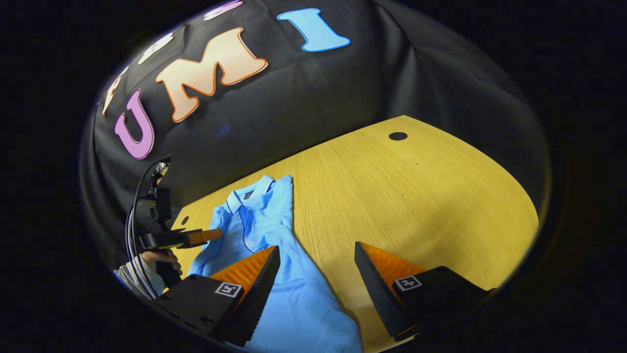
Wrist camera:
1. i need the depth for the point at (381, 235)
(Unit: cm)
20.6
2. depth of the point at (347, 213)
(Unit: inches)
10.3
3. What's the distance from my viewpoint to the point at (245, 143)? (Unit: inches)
18.0
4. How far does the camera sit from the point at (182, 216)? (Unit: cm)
48.8
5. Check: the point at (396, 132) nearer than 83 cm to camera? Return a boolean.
true
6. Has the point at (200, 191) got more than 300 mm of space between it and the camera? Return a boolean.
true
